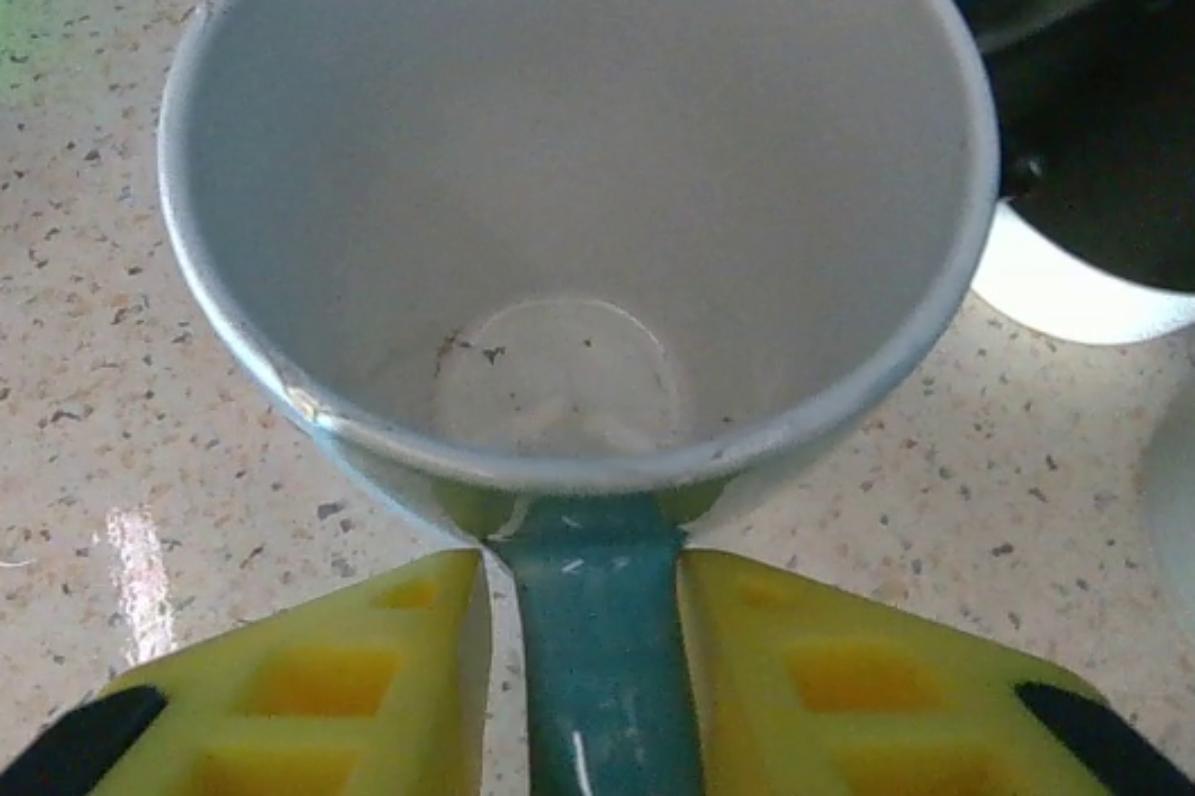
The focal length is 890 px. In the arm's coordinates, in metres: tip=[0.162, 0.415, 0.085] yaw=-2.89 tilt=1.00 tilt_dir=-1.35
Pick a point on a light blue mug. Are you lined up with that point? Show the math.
Light blue mug: at (578, 140)
Where the gripper would land if lowered straight down: (582, 596)
Gap right in the picture ~ 0.000 m
Gap up in the picture ~ 0.061 m
Picture right, in the arm's axes = (cos(yaw), sin(yaw)) = (cos(-2.89), sin(-2.89)) = (-0.969, -0.249)
Picture up, in the arm's axes = (-sin(yaw), cos(yaw)) = (0.249, -0.969)
Move = gap right * picture right + gap up * picture up = 0.000 * (-0.969, -0.249) + 0.061 * (0.249, -0.969) = (0.015, -0.059) m
New position = tip + move = (0.162, 0.415) + (0.015, -0.059) = (0.177, 0.356) m
Distance to move = sqrt(0.015**2 + (-0.059)**2) = 0.061 m
Lined up (within 0.02 m)? 0.061 >= 0.02, so no
